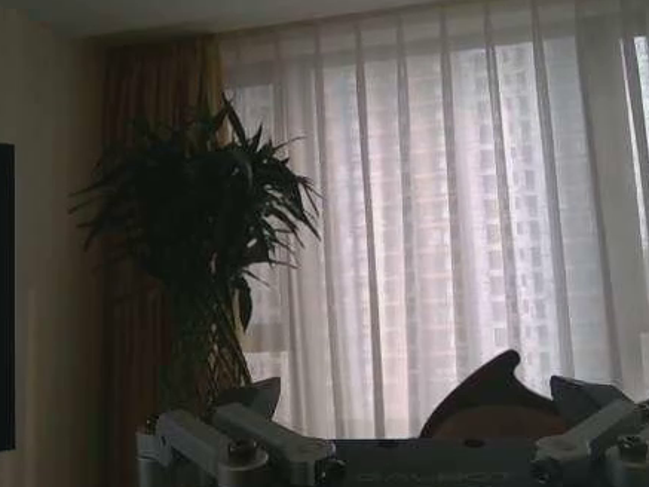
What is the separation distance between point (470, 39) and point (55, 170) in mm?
1751

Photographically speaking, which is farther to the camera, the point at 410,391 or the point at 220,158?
the point at 410,391

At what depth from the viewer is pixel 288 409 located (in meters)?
2.428

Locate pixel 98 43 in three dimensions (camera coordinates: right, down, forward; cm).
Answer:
(-98.1, -87.6, 267.9)

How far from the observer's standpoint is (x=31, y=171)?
7.450 ft

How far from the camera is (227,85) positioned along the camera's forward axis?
271.8cm

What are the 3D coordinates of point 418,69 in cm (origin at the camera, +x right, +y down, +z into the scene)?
(40.1, -74.6, 247.8)

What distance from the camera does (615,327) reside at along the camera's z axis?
2.147m

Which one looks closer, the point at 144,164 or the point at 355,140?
the point at 144,164

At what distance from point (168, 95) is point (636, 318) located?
213.8cm

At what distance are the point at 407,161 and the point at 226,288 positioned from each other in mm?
1007

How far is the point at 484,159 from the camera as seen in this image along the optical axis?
235.7 cm

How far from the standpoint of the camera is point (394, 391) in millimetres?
2355

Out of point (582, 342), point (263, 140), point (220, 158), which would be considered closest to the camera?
point (220, 158)

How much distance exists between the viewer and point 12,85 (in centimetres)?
220.7

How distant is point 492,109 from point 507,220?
471 millimetres

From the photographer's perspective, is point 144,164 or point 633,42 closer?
point 144,164

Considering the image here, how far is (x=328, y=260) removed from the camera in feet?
8.202

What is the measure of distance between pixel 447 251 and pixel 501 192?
325mm

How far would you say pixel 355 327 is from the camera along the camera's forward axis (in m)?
2.433

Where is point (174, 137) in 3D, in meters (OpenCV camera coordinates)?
(-0.446, -0.319, 1.815)

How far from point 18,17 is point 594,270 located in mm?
2361

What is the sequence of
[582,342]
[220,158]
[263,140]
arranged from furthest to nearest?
1. [263,140]
2. [582,342]
3. [220,158]
